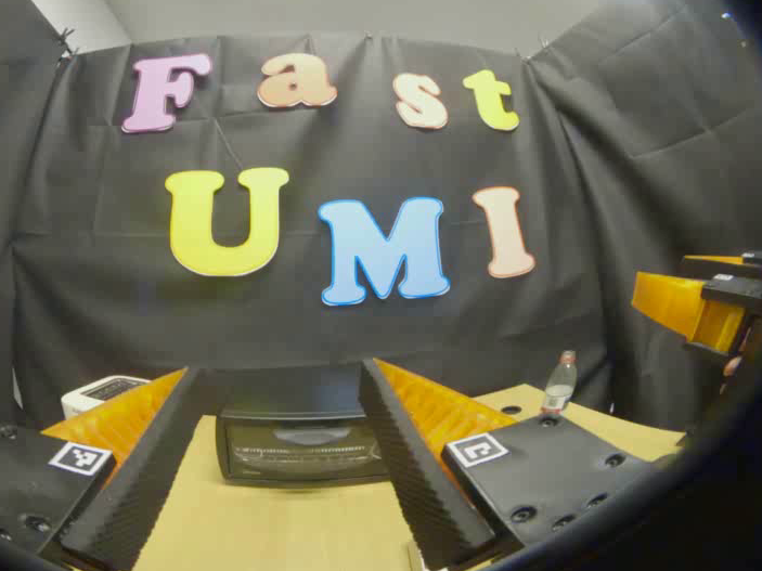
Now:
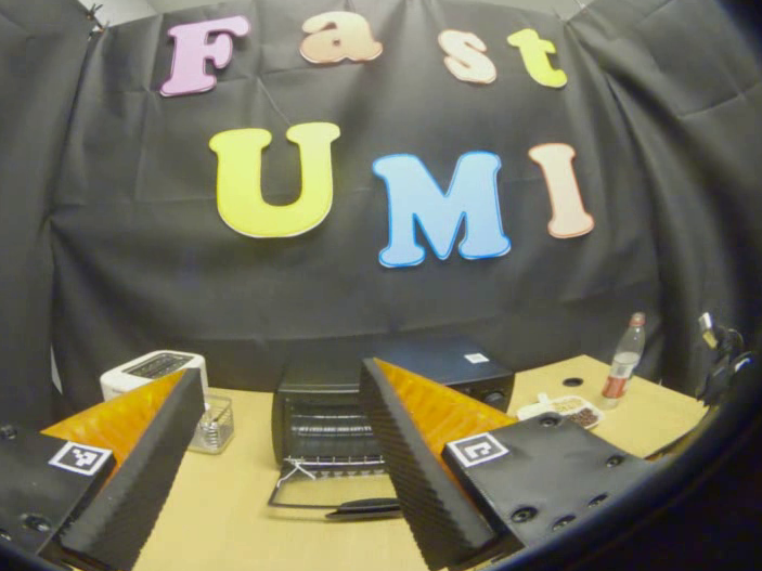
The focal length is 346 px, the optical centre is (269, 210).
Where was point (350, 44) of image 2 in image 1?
[306, 89]
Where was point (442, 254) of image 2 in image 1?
[382, 293]
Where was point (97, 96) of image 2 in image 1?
[62, 127]
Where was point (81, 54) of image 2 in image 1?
[49, 82]
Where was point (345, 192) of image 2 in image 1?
[291, 235]
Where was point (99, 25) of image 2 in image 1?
[68, 51]
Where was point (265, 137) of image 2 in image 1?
[217, 180]
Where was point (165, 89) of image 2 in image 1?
[126, 125]
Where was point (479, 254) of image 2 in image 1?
[418, 293]
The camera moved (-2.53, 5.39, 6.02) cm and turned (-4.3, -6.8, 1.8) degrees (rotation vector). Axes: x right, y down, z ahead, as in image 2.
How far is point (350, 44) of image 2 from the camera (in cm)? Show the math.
Match in image 1: (306, 89)
Lens distortion: too large to triangulate
Depth ≈ 100.6 cm
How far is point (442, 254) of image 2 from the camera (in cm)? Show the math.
Match in image 1: (382, 293)
Lens distortion: too large to triangulate
Depth ≈ 79.5 cm
